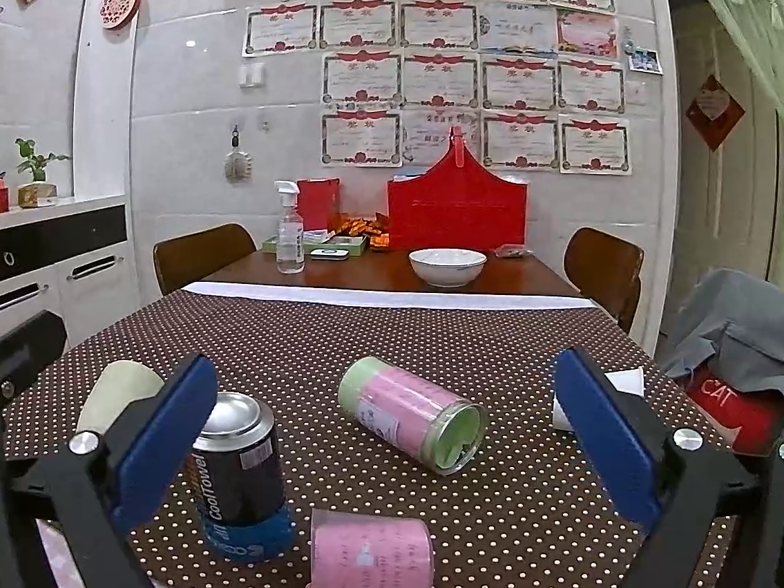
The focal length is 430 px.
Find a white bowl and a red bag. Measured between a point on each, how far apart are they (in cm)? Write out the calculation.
White bowl: pixel (447, 267), depth ≈ 87.1 cm
Red bag: pixel (456, 214), depth ≈ 125.3 cm
Gap across the image ≈ 15.0 cm
Depth gap = 125.3 − 87.1 = 38.2 cm
Straight-line distance = √(gap across the image² + depth gap²) = √(15.0² + 38.2²) = 41.0 cm
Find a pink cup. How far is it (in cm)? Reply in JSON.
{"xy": [370, 563], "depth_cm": 18.0}
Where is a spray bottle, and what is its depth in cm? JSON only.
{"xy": [291, 238], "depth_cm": 101.3}
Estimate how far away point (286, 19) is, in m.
1.404
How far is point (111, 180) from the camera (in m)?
1.535
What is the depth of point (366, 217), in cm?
149.0
